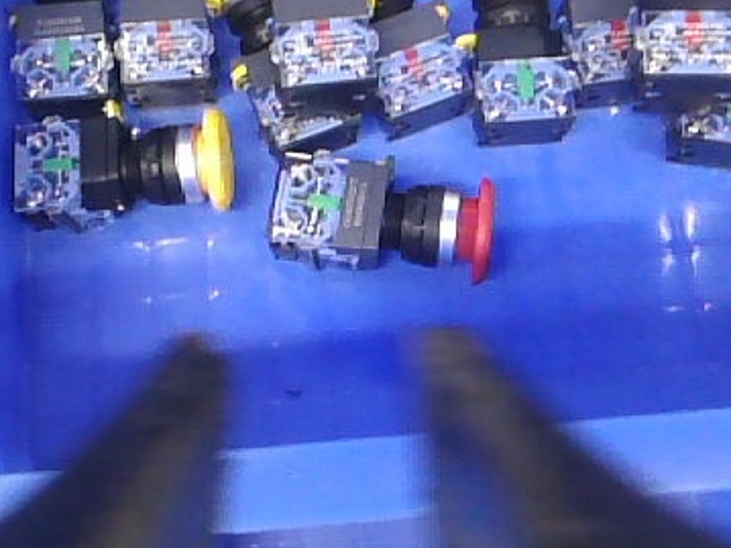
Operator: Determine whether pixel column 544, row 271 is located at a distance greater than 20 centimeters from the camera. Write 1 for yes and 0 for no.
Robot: 1
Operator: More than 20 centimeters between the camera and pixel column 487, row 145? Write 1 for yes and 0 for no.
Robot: 1
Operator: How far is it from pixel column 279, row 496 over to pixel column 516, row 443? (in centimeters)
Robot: ~10.8 centimeters.
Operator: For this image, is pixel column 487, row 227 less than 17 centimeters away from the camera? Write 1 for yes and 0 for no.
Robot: 0
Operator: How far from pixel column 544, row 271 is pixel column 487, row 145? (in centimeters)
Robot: ~5.2 centimeters.
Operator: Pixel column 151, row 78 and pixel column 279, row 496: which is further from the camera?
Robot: Pixel column 151, row 78.
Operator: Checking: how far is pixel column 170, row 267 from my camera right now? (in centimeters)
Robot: ~36.9 centimeters.
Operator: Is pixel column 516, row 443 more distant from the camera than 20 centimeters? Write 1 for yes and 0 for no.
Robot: 0
